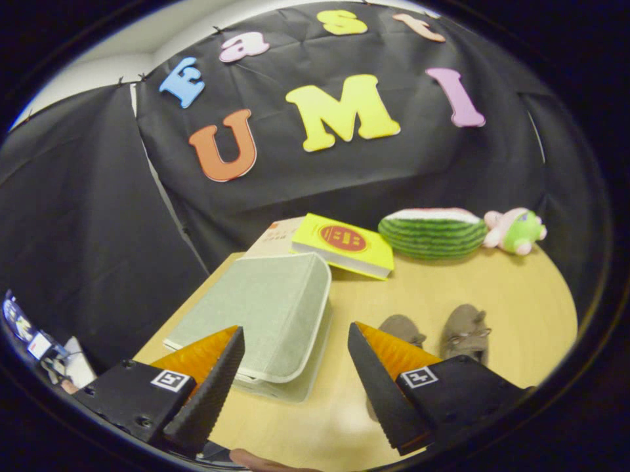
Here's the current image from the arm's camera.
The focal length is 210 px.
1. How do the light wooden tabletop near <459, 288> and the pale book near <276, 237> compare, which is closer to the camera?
The light wooden tabletop, I think.
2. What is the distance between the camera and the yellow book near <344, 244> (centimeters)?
Looks like 52.4 centimeters.
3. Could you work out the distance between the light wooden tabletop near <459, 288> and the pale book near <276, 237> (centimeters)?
They're about 53.6 centimeters apart.
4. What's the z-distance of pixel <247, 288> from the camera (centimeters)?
That's 32.3 centimeters.
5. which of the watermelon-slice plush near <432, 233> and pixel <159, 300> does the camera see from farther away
Pixel <159, 300> lies farther out.
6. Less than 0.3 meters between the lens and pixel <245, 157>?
No
